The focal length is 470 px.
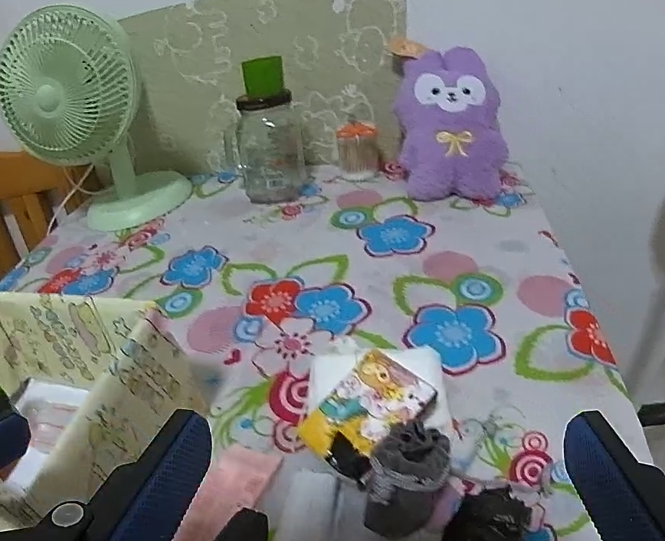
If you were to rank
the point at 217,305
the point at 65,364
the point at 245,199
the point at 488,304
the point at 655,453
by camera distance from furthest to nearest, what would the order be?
the point at 655,453
the point at 245,199
the point at 217,305
the point at 488,304
the point at 65,364

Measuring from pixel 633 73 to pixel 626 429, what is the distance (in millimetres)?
577

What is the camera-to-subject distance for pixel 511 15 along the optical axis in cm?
56.3

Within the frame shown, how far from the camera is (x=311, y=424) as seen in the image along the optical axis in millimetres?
260

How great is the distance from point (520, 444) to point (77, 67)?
1.888ft

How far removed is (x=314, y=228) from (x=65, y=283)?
1.028 feet

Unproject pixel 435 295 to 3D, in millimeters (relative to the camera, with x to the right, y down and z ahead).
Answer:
(91, 22, 409)

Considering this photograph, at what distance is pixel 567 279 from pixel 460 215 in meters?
0.161

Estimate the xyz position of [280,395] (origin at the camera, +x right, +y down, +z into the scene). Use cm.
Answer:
(-3.9, 8.9, 33.1)

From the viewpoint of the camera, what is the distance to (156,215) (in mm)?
633

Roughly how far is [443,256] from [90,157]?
1.511 feet

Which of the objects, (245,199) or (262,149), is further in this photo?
(245,199)

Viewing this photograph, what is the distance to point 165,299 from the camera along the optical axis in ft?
1.486

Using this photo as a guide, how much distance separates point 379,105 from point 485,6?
21.6cm

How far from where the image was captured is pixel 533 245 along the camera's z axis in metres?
0.461

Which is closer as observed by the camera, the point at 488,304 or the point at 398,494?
the point at 398,494

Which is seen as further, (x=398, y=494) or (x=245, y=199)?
(x=245, y=199)

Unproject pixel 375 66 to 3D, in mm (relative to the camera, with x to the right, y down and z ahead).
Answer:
(56, -295, 636)

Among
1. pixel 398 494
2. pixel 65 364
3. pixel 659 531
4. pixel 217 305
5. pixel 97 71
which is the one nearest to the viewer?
pixel 659 531

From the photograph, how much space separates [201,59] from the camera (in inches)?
25.90

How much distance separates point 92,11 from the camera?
1.427 feet

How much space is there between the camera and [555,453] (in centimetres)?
25.5

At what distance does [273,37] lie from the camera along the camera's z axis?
2.069 ft
